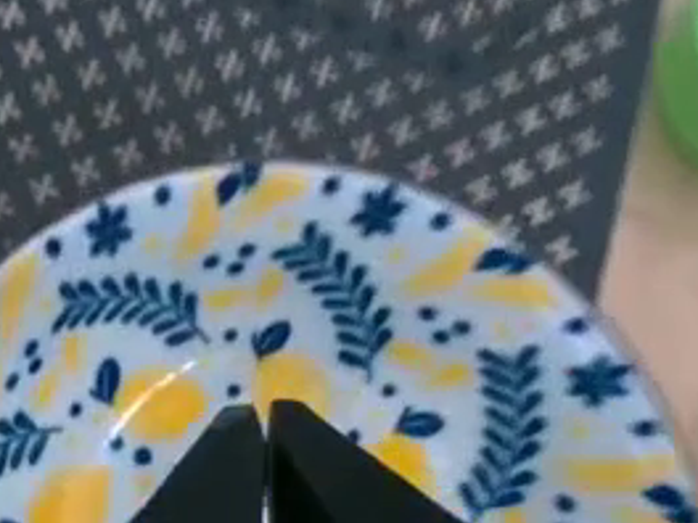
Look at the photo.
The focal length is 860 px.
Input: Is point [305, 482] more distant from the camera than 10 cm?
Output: No
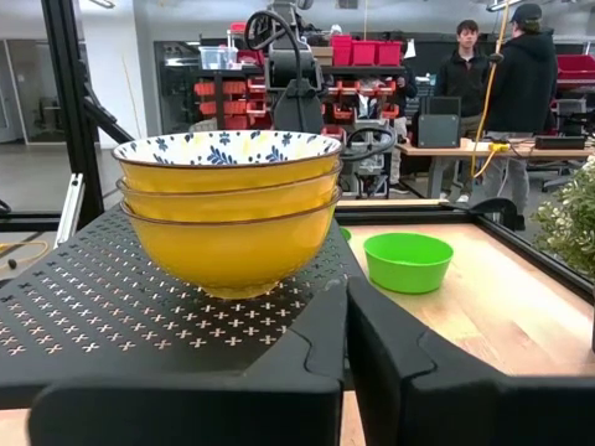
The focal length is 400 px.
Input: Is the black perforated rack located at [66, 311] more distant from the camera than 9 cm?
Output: Yes
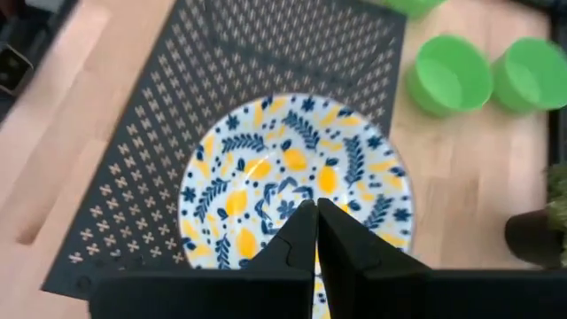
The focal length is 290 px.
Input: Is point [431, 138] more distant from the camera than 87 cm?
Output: No
